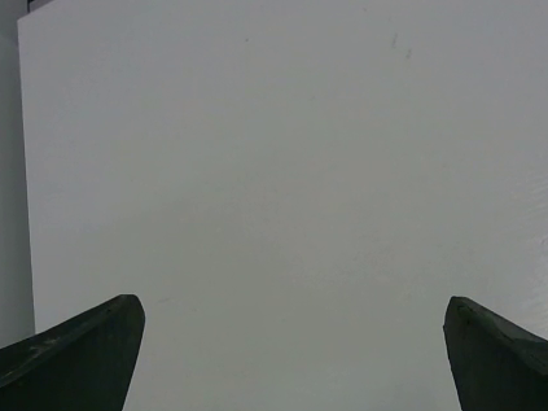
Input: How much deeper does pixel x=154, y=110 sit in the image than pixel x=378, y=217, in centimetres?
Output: 11.0
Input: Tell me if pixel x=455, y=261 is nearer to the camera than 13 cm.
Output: No.
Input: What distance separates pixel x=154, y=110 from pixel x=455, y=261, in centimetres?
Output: 28.2
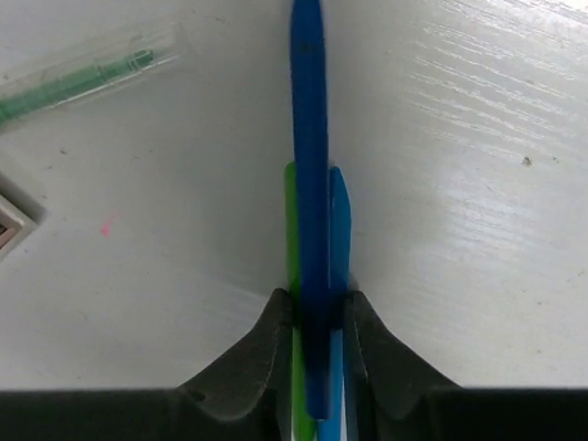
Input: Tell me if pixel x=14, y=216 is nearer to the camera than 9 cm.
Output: No.
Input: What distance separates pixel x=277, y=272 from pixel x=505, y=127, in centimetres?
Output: 7.1
